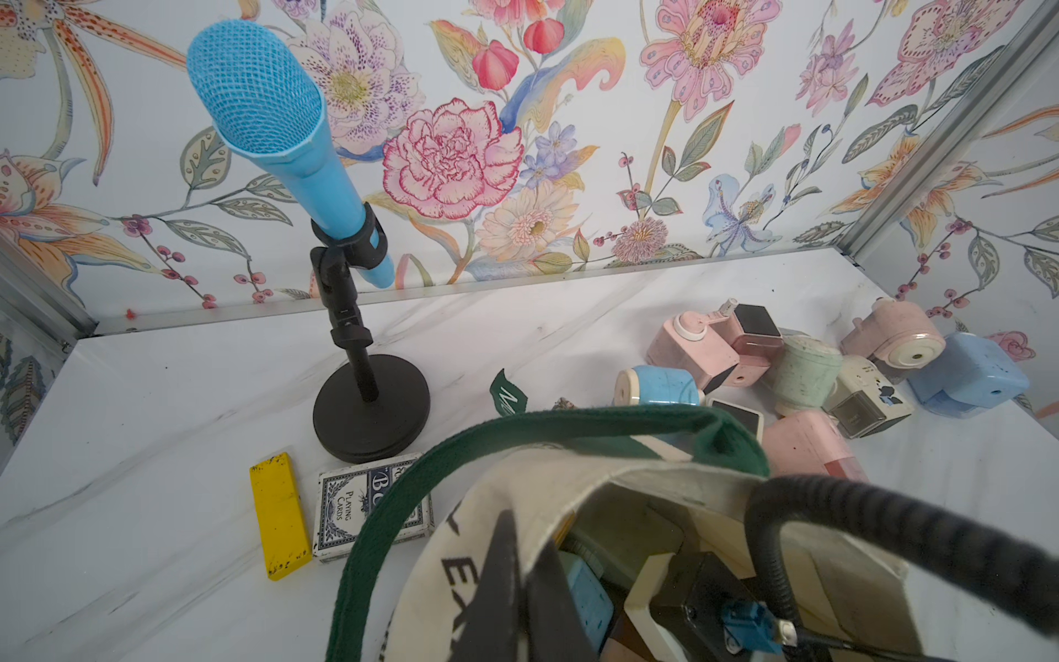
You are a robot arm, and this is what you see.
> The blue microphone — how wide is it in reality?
44 millimetres
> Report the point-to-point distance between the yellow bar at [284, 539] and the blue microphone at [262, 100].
296 millimetres
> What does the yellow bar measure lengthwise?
92 millimetres
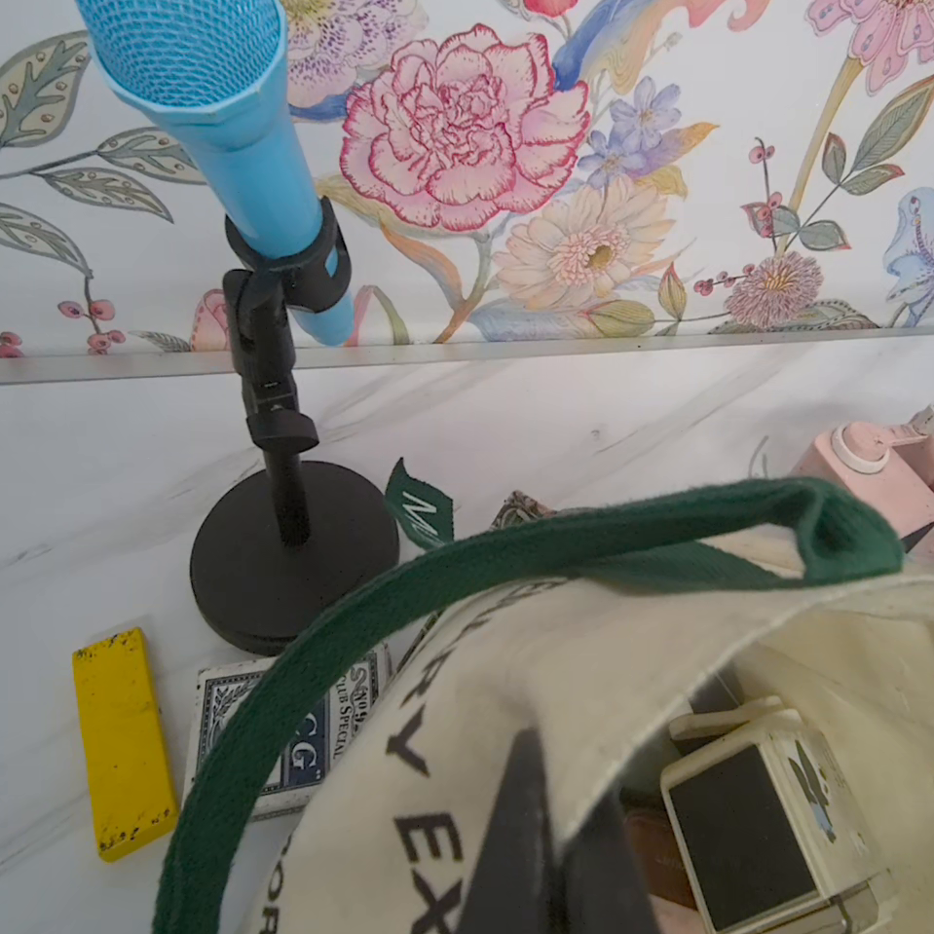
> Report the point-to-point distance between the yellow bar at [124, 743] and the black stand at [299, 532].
113 millimetres
